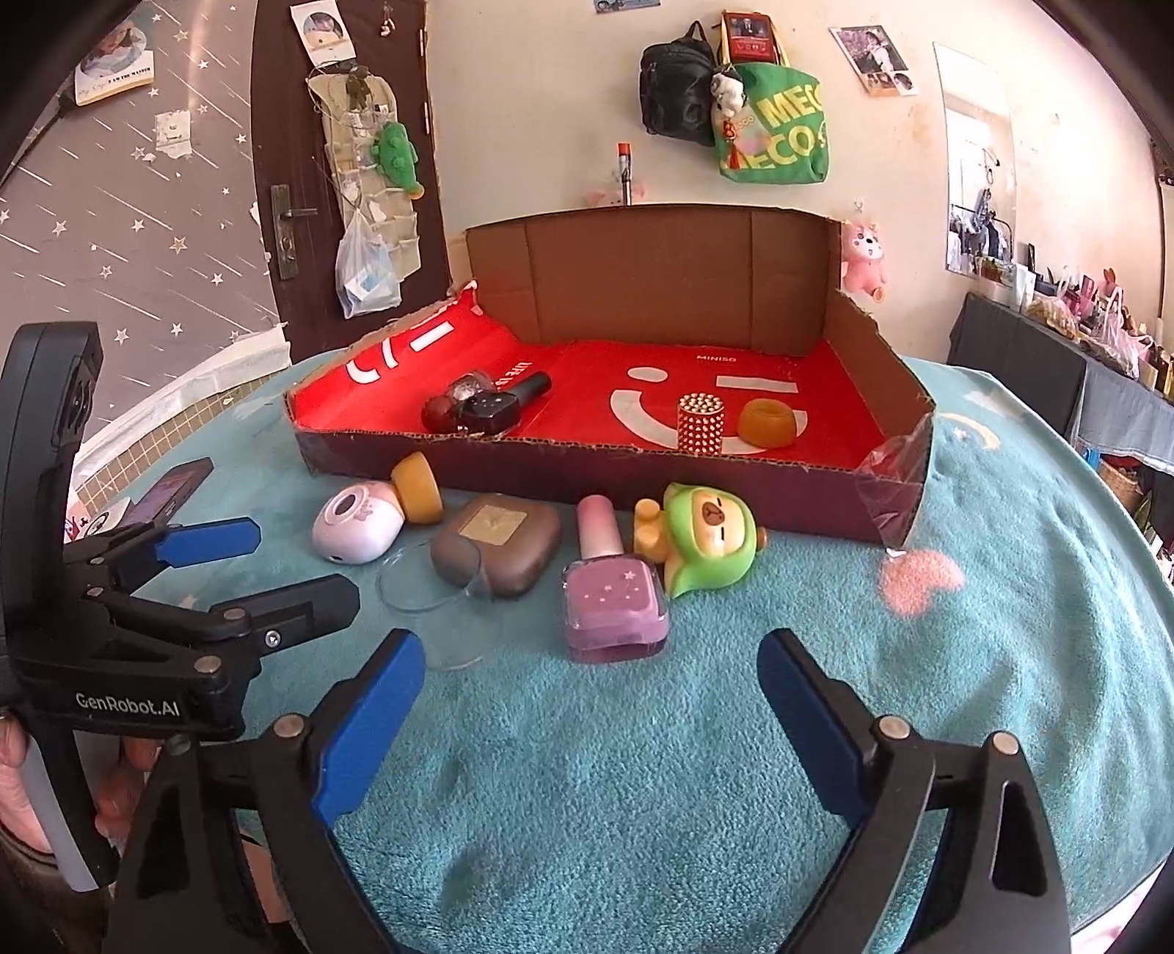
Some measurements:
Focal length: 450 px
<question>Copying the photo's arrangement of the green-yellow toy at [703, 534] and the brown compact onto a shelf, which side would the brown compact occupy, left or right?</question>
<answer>left</answer>
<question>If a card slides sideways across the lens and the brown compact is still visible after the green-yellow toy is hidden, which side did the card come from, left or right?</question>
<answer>right</answer>
